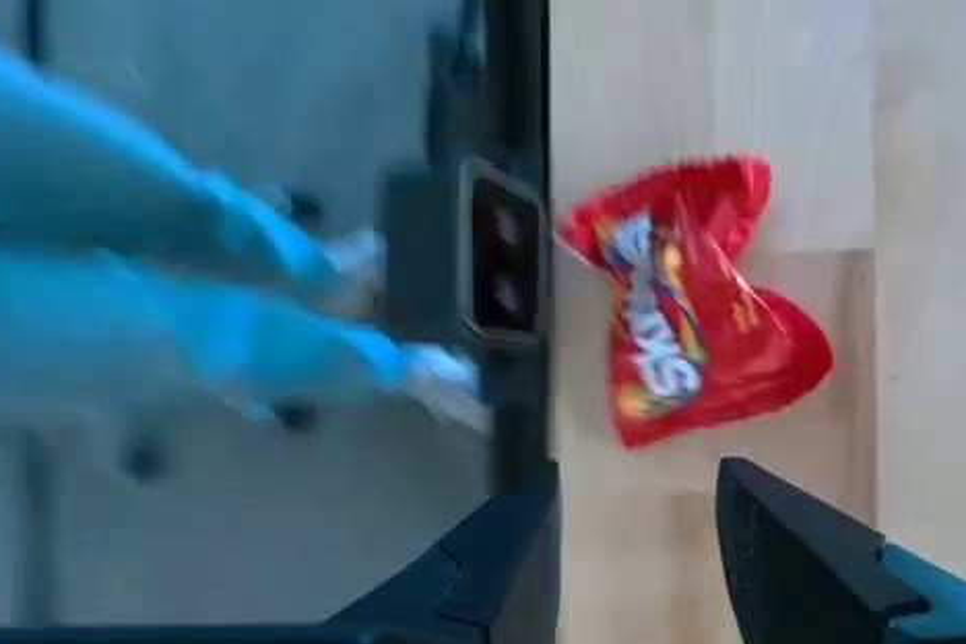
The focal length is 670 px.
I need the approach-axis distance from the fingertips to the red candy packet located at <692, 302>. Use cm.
7.6
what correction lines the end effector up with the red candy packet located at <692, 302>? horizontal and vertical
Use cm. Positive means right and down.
[1.7, -1.0]
